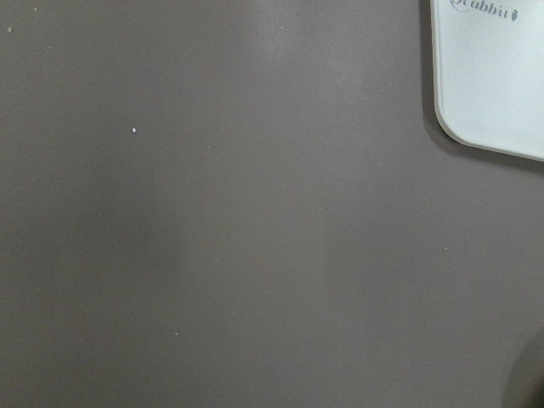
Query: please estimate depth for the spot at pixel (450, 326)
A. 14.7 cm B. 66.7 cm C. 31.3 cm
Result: C. 31.3 cm
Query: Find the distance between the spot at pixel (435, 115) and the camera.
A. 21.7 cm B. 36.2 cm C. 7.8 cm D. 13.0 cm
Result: B. 36.2 cm
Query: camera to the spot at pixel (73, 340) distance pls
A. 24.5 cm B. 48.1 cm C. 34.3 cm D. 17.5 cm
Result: A. 24.5 cm
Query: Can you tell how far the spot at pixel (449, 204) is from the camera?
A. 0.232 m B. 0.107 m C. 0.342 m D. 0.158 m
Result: C. 0.342 m
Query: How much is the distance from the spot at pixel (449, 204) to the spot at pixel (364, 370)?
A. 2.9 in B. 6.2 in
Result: B. 6.2 in
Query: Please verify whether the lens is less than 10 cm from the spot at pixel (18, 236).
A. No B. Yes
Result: A. No
